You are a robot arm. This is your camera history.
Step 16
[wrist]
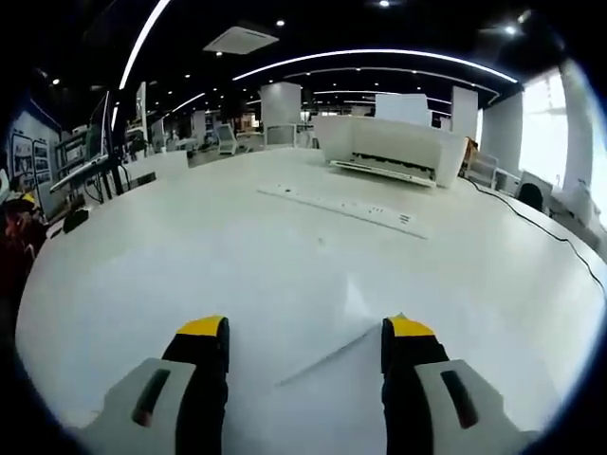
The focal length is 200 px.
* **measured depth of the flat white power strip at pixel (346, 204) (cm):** 30.5
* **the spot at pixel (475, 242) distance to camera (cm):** 20.5
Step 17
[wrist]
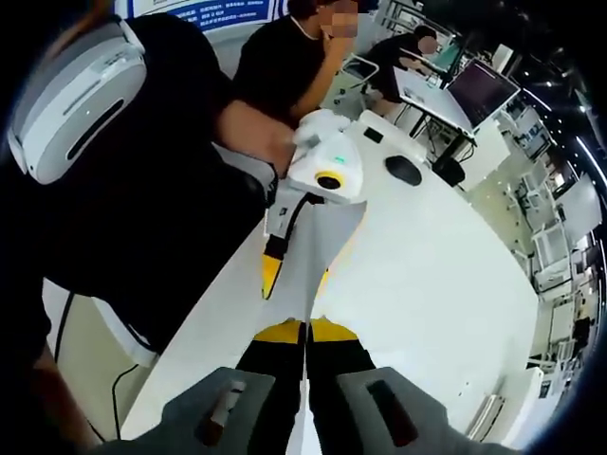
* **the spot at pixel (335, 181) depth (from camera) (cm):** 17.6
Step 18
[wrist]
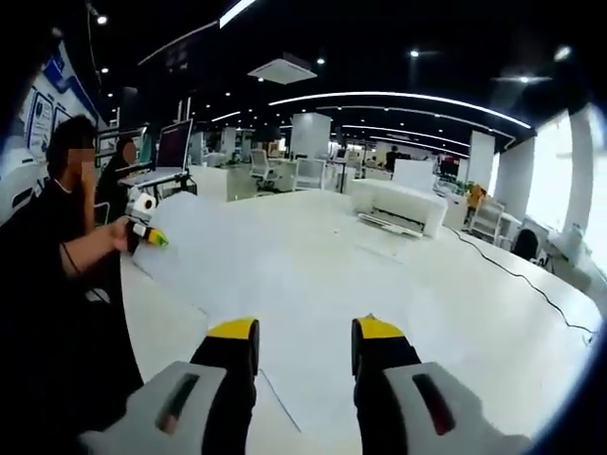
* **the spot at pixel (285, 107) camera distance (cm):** 521.5
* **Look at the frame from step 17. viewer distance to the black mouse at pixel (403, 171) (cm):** 41.8
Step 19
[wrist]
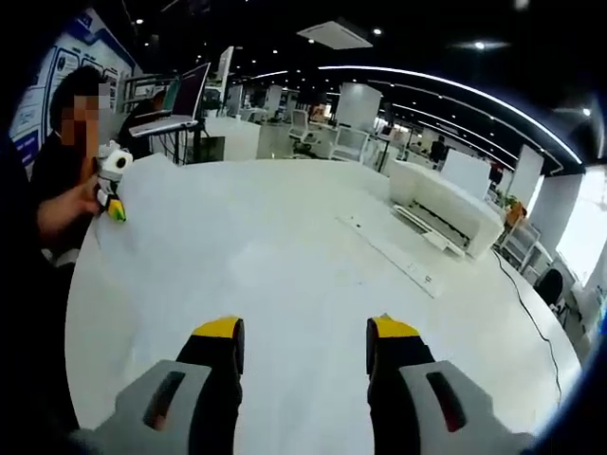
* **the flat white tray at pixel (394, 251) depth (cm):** 40.1
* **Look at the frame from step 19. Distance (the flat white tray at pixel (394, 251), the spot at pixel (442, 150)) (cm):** 567.7
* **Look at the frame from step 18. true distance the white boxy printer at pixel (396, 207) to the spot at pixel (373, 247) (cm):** 30.6
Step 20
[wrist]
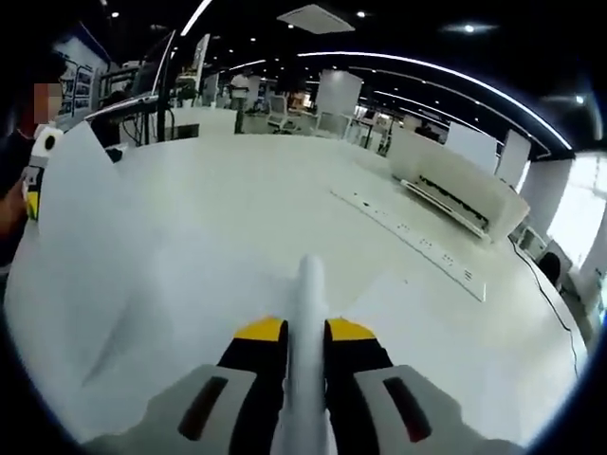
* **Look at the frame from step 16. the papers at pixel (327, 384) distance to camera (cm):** 8.4
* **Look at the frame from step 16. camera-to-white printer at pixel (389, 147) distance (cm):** 47.3
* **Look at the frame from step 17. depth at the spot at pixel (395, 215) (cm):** 38.2
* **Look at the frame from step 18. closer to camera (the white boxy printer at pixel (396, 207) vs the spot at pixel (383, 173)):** white boxy printer at pixel (396, 207)
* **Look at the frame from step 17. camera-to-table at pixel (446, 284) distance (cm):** 33.9
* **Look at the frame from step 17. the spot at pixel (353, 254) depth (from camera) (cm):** 33.4
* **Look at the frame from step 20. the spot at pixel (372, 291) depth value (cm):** 16.6
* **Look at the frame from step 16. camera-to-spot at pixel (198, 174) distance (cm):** 52.7
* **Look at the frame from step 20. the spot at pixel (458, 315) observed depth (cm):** 15.3
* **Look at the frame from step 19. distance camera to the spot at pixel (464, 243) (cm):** 48.6
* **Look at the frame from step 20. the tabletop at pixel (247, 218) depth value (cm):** 21.8
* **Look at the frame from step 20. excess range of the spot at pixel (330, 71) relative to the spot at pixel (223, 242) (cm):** 417.9
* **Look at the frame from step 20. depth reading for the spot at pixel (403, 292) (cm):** 17.1
